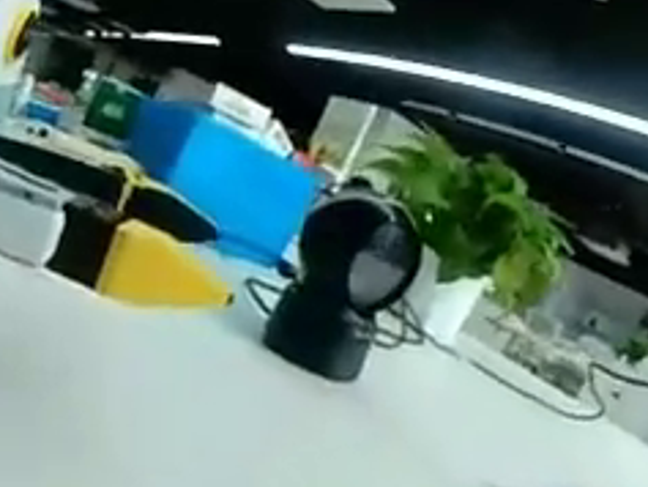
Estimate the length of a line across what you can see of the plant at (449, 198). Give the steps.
Real size ≈ 33.8 cm
Edges: (397, 146), (546, 295)
Size in the image = √((546 − 397)² + (295 − 146)²) = 211 px
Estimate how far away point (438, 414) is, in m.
0.466
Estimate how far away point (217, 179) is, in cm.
69.5
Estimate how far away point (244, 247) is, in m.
0.766
